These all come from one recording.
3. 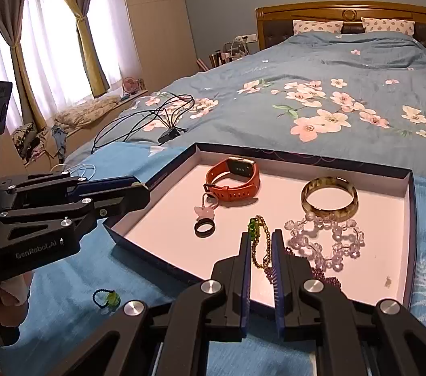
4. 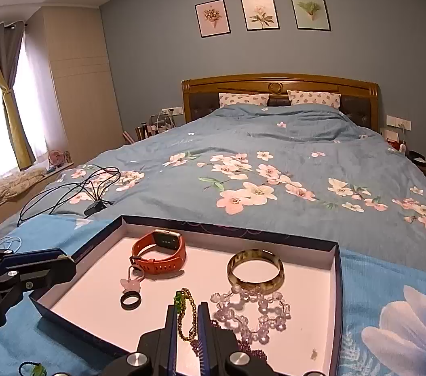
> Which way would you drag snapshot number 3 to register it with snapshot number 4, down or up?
down
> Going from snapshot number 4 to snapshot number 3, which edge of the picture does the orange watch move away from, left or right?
left
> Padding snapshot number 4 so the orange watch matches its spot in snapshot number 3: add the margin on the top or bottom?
bottom
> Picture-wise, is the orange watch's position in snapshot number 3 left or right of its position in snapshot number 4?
right
